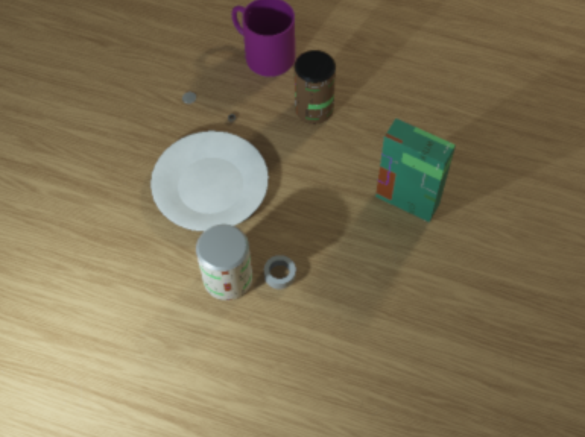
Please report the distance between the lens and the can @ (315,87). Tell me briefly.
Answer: Approximately 1.4 m.
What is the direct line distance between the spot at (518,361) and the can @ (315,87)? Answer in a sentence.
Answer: The distance is about 0.5 m.
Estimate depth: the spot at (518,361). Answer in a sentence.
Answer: It's about 1.3 m away.
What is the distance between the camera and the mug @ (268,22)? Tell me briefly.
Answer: Depth: 1.5 m.
